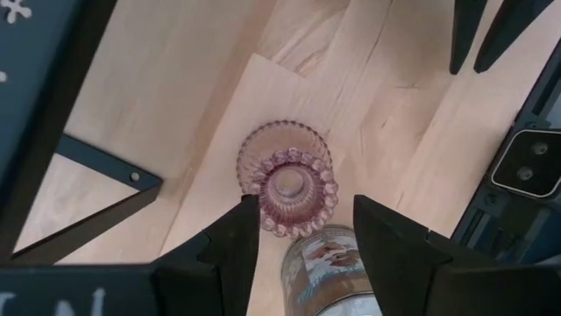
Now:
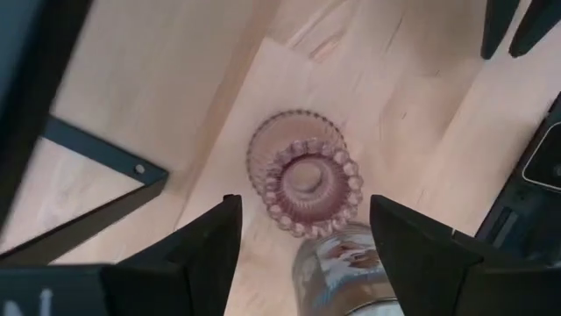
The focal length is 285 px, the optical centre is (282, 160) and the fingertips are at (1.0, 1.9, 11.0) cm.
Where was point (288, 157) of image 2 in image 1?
[271, 166]
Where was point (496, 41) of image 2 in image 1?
[461, 59]
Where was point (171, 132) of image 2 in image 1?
[165, 142]
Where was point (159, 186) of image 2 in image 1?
[154, 193]
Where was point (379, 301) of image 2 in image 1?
[356, 294]
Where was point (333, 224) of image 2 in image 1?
[312, 225]
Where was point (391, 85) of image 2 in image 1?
[370, 97]
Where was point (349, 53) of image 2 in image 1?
[331, 68]
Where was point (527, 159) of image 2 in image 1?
[495, 164]
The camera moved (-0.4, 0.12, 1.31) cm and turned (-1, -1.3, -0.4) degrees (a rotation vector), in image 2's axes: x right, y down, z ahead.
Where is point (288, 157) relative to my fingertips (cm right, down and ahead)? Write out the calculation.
In image 1: (271, 166)
Lens distortion: small, but there's too little parallax to triangulate reliably
Depth ≈ 12.6 cm
Right of the camera = (x - centre x) × depth / focal length = (288 - 282) × 12.6 / 285 = 0.3 cm
Down from the camera = (y - centre y) × depth / focal length = (157 - 160) × 12.6 / 285 = -0.1 cm
From the fingertips = (right, down, depth) - fingertips = (0.3, -0.1, 12.6) - (1.0, 1.9, 11.0) = (-0.7, -2.0, 1.6) cm
Between the fingers? no
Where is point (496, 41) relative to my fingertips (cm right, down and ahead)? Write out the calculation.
In image 1: (461, 59)
Lens distortion: small
With the camera's turn undone = (461, 59) rotated by (1, 1.3, 0.4) degrees = (472, 53)
Parallax in x = 472 - 496 = -24 px
Pixels from centre = 472 - 282 = 190 px
Depth = (focal length × move right - pixels from centre × move ahead) / parallax = (285 × (-0.4) - 190 × 1.31) / (-24) = (-114 - 248.9) / (-24) = -362.9 / (-24) = 15.1 cm
Right of the camera ≈ 11.5 cm
Down from the camera ≈ -6.4 cm
From the fingertips = (right, down, depth) - fingertips = (11.5, -6.4, 15.1) - (1.0, 1.9, 11.0) = (10.5, -8.3, 4.1) cm
Between the fingers? no
